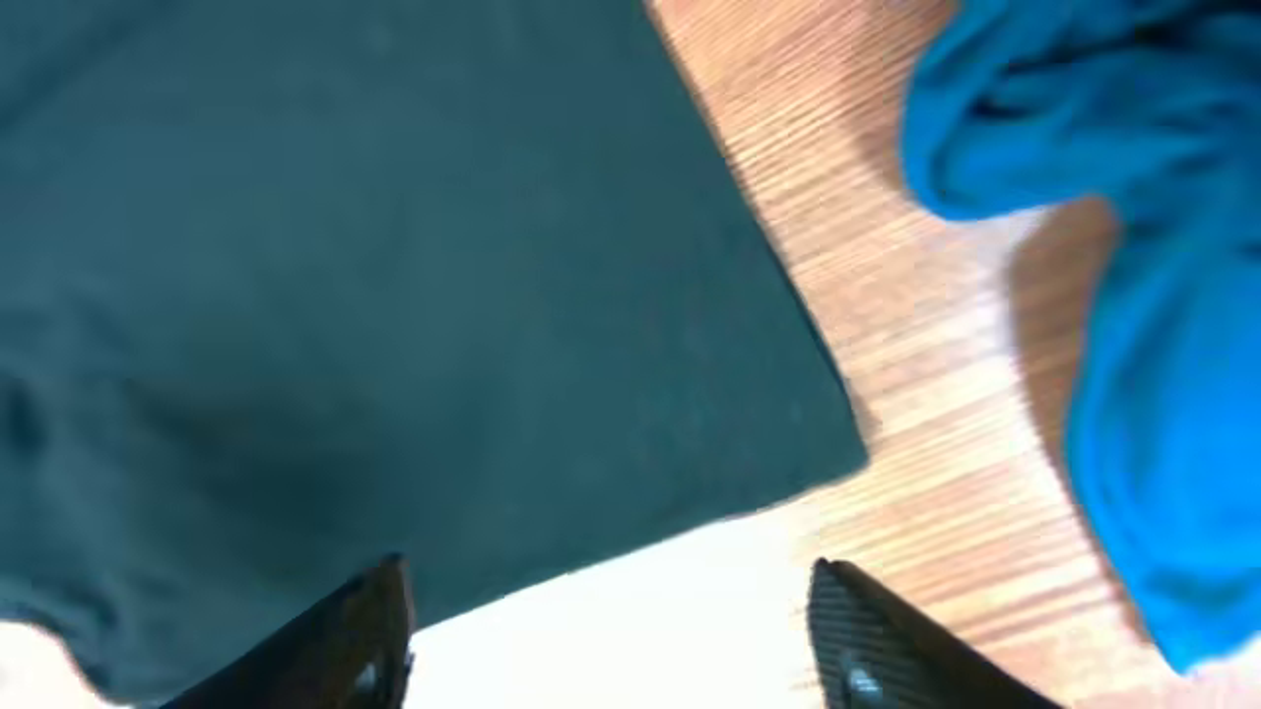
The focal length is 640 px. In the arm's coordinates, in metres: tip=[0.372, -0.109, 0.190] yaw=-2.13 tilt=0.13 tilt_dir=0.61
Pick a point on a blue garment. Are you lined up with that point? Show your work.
Blue garment: at (1088, 97)
Where the gripper would land: (682, 264)
Gap right in the image: about 0.132 m
Gap up in the image: about 0.068 m
Image right, in the arm's axes = (cos(yaw), sin(yaw)) = (cos(-2.13), sin(-2.13)) = (-0.531, -0.848)
Image up, in the arm's axes = (-sin(yaw), cos(yaw)) = (0.848, -0.531)
Move = gap right * image right + gap up * image up = 0.132 * (-0.531, -0.848) + 0.068 * (0.848, -0.531) = (-0.012, -0.148) m
Goal = tip + move = (0.372, -0.109) + (-0.012, -0.148) = (0.360, -0.257) m
Distance to move = sqrt((-0.012)^2 + (-0.148)^2) = 0.148 m
Lined up (within 0.02 m)? 0.148 >= 0.02, so no
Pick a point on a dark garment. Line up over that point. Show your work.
Dark garment: at (404, 322)
Where the gripper would land: (682, 264)
Gap right in the image: about -0.134 m
Gap up in the image: about -0.033 m
Image right, in the arm's axes = (cos(yaw), sin(yaw)) = (cos(-2.13), sin(-2.13)) = (-0.531, -0.848)
Image up, in the arm's axes = (-sin(yaw), cos(yaw)) = (0.848, -0.531)
Move = gap right * image right + gap up * image up = -0.134 * (-0.531, -0.848) + (-0.033) * (0.848, -0.531) = (0.043, 0.131) m
Goal = tip + move = (0.372, -0.109) + (0.043, 0.131) = (0.415, 0.022) m
Distance to move = sqrt(0.043^2 + 0.131^2) = 0.138 m
Lined up before moving (within 0.02 m)? 0.138 >= 0.02, so no
